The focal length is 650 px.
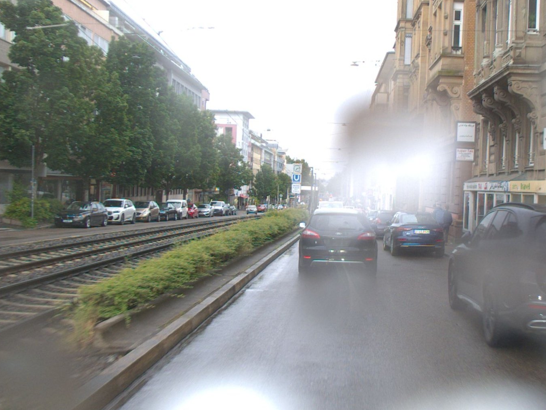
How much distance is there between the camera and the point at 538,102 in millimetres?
18214

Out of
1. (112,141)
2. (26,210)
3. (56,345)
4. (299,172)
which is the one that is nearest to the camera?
(56,345)

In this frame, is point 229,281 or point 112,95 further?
point 112,95

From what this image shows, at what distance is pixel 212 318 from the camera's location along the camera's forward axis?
8422mm

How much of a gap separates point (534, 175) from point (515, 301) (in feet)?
44.2

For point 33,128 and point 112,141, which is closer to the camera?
point 33,128

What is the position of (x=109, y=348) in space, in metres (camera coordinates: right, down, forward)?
(-1.51, 1.26, 6.15)

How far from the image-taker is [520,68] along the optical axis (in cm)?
1808

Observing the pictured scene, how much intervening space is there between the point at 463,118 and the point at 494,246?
23.4m

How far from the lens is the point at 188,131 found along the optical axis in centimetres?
6600

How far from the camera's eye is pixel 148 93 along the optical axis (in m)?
52.5

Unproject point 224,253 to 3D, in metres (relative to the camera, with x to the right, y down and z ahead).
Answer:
(-1.04, 0.99, 14.10)

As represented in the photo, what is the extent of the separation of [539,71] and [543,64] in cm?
30

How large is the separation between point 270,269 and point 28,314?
6728 mm

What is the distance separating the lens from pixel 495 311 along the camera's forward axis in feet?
24.4

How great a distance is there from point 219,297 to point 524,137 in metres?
13.7

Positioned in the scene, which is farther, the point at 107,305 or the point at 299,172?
the point at 299,172

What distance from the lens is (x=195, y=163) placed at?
6654cm

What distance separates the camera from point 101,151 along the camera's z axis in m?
44.5

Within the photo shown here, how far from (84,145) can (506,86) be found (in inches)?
1238

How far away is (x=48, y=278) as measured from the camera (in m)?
12.4

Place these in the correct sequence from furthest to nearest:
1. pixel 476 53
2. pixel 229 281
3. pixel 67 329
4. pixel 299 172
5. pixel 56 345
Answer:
pixel 299 172
pixel 476 53
pixel 229 281
pixel 67 329
pixel 56 345

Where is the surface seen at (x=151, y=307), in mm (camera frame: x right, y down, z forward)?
(-1418, 1149, 7771)
